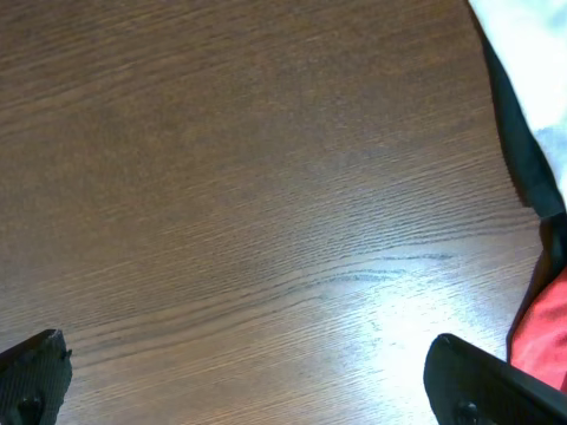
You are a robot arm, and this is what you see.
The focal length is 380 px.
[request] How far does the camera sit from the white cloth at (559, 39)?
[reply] 22.3 cm
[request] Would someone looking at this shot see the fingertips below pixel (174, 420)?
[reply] No
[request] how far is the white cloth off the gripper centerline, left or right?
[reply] Right 18.2 cm
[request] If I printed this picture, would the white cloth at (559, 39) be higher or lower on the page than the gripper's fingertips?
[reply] Higher
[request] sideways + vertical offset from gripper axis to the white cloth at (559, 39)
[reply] Right 18.2 cm and up 7.0 cm
